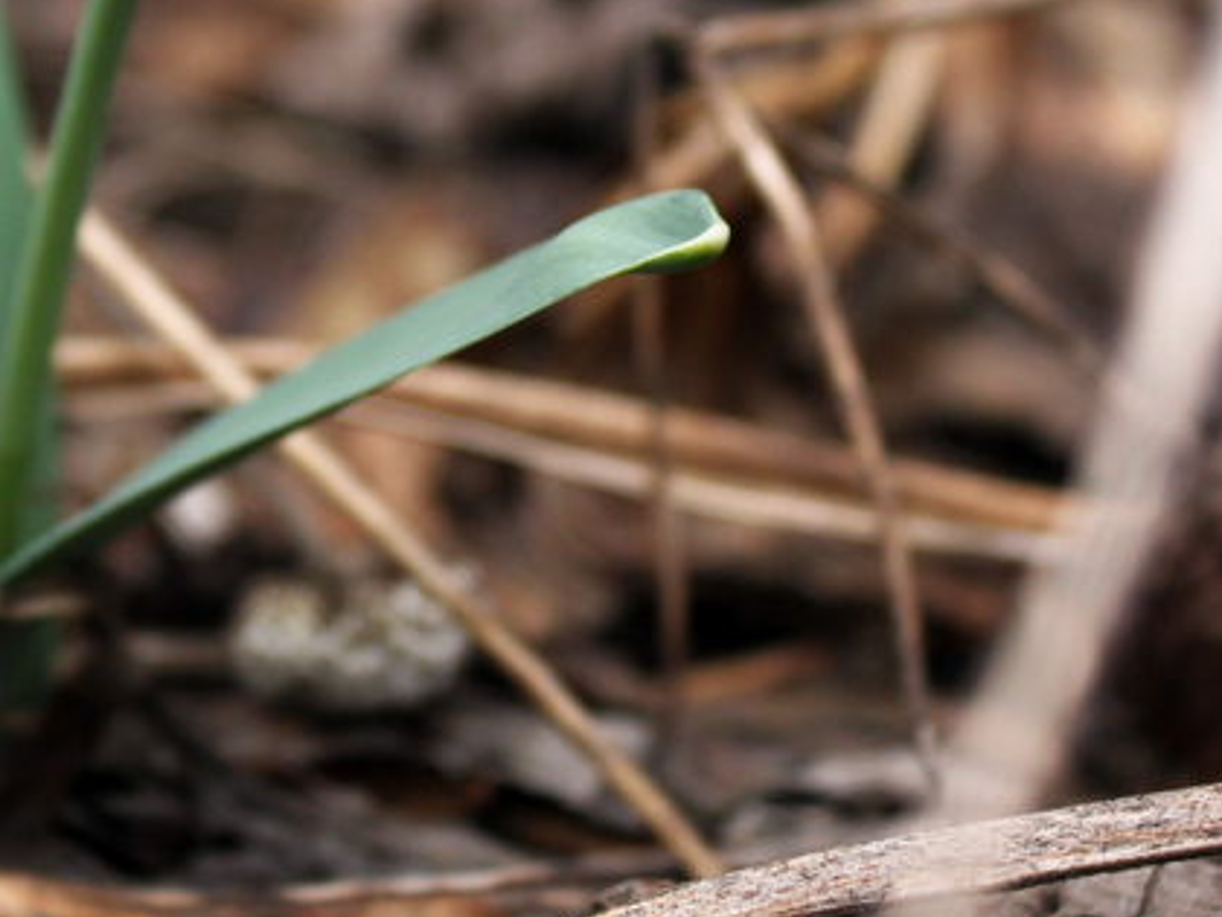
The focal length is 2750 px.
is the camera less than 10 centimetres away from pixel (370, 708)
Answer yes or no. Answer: no
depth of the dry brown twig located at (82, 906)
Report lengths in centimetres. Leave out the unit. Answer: 19.2
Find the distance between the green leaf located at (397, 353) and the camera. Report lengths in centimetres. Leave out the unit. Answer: 17.4
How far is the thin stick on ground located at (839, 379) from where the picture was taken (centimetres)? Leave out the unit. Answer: 21.6
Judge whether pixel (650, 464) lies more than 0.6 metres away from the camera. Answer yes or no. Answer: no
